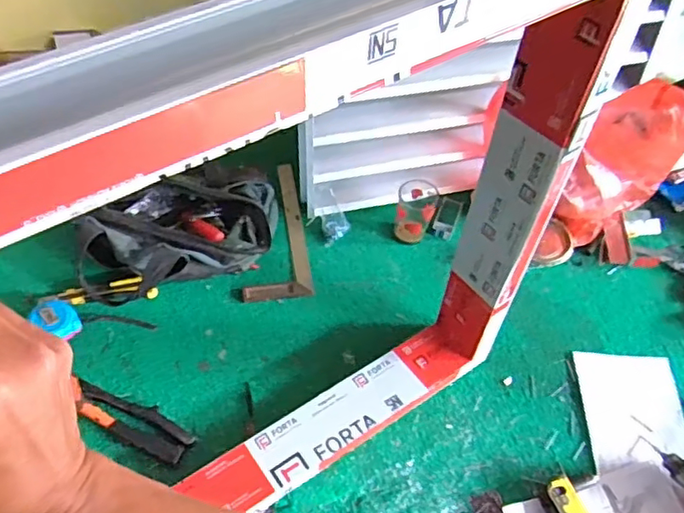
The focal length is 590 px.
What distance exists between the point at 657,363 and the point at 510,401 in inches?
9.87

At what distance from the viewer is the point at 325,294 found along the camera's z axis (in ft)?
3.078

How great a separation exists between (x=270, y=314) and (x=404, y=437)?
0.275 meters

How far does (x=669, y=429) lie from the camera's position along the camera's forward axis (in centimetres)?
84.8

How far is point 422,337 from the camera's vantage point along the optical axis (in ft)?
2.795

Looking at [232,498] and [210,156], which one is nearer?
[210,156]

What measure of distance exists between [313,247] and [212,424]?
0.343 meters

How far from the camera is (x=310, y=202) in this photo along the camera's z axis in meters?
1.001

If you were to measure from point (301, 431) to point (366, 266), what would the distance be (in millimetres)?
318

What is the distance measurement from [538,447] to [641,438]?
0.457 ft

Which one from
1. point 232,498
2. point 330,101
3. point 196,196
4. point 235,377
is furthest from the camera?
point 196,196

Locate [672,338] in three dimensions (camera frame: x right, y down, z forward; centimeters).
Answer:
(51.5, 13.1, 95.4)

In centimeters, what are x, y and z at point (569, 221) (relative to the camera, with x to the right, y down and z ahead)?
(39.0, -5.7, 105.2)

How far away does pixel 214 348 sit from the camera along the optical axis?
859 millimetres

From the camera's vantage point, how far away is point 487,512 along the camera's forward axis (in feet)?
2.448

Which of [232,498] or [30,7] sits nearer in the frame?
[232,498]

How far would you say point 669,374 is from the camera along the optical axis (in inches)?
35.76

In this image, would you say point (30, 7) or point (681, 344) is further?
point (30, 7)

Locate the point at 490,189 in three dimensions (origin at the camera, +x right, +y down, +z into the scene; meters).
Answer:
(0.157, -0.070, 0.648)

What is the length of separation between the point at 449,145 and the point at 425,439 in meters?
0.501

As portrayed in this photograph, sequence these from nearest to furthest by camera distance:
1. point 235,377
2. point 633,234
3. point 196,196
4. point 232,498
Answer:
point 232,498 < point 235,377 < point 196,196 < point 633,234

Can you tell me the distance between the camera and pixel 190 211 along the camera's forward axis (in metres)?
0.929

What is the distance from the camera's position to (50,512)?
245 millimetres
